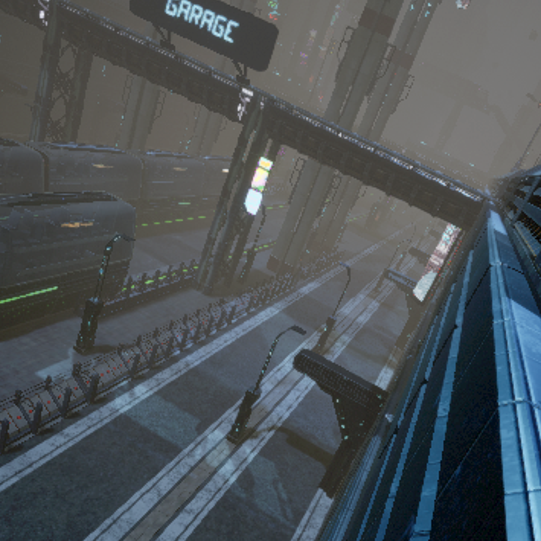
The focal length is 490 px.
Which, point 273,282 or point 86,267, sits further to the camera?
point 273,282

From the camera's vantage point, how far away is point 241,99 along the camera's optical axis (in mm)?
27592

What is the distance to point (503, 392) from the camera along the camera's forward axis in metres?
2.35

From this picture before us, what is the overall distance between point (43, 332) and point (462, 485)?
22.5 meters

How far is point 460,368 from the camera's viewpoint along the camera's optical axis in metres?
4.00

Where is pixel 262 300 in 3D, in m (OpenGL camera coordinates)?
(-0.34, -2.21, -32.77)

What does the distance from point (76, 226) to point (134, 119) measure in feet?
72.7

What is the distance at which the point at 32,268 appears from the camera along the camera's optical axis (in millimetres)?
21310

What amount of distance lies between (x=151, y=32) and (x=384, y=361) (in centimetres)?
3002

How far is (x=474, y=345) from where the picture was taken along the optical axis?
393cm

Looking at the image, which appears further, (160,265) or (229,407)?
(160,265)

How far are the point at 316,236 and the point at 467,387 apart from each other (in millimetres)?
45759

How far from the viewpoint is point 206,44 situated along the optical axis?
25156 millimetres

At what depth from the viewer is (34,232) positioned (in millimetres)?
21517

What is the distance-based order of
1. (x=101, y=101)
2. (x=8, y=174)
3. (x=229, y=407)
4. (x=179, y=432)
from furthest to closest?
1. (x=101, y=101)
2. (x=8, y=174)
3. (x=229, y=407)
4. (x=179, y=432)

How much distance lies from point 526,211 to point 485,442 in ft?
28.1

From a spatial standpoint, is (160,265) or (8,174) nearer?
(8,174)

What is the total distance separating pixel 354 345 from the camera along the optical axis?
3196cm

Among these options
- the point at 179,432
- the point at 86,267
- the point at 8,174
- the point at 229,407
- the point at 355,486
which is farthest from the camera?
the point at 8,174

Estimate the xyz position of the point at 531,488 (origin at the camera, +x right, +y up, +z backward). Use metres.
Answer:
(0.91, -0.77, -1.54)

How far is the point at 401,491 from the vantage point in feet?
12.0

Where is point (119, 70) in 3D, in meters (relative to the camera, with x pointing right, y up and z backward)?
(-15.30, 20.40, -56.48)

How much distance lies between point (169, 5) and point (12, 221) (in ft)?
41.4
